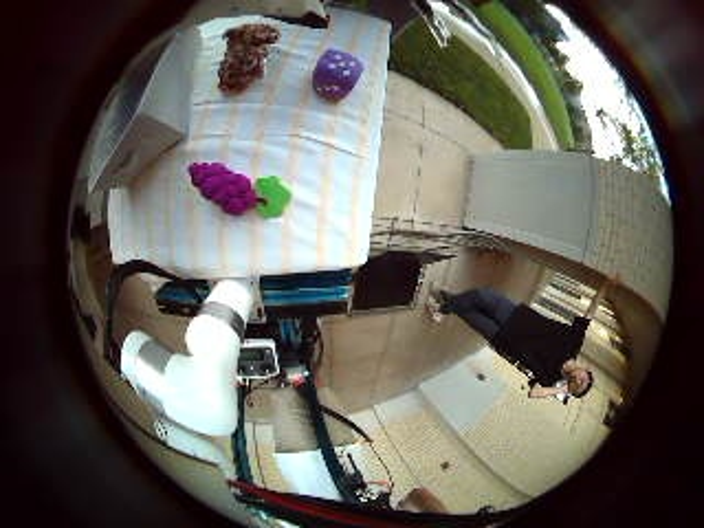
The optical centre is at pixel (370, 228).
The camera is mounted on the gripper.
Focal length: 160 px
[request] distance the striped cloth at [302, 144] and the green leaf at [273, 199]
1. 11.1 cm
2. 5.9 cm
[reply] 1. 11.1 cm
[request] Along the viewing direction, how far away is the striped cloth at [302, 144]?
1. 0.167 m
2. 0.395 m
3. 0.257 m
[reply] 3. 0.257 m
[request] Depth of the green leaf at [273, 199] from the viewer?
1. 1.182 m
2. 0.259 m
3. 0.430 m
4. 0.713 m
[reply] 2. 0.259 m
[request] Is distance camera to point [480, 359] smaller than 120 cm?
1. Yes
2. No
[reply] 2. No
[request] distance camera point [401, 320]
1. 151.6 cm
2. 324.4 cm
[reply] 1. 151.6 cm
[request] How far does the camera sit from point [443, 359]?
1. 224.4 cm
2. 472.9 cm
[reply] 1. 224.4 cm
